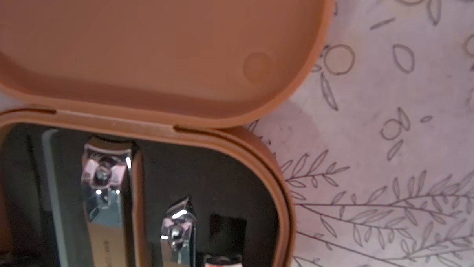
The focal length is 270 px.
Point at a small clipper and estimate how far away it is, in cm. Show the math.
Location: (177, 228)
Edges: (162, 258), (193, 260)
Size in the image = √((193 - 162)² + (260 - 258)²) = 31 px
Real size ≈ 1.1 cm
Depth = focal length · real size / size in the image = 270 · 1.1 / 31 = 9.6 cm
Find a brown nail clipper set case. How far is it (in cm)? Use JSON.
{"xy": [149, 37], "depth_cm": 7.6}
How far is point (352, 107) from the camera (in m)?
0.08
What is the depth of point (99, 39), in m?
0.08
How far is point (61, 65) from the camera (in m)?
0.08
